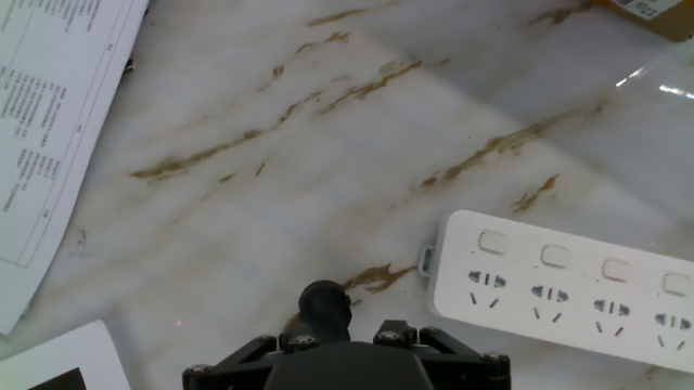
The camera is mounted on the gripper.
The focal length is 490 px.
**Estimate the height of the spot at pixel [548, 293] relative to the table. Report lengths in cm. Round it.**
3 centimetres.

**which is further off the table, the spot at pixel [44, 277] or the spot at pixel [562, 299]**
The spot at pixel [562, 299].

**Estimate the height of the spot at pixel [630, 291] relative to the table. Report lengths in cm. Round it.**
3 centimetres.

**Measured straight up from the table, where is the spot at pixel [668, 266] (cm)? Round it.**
3 centimetres.

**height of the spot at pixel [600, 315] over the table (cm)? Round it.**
3 centimetres.

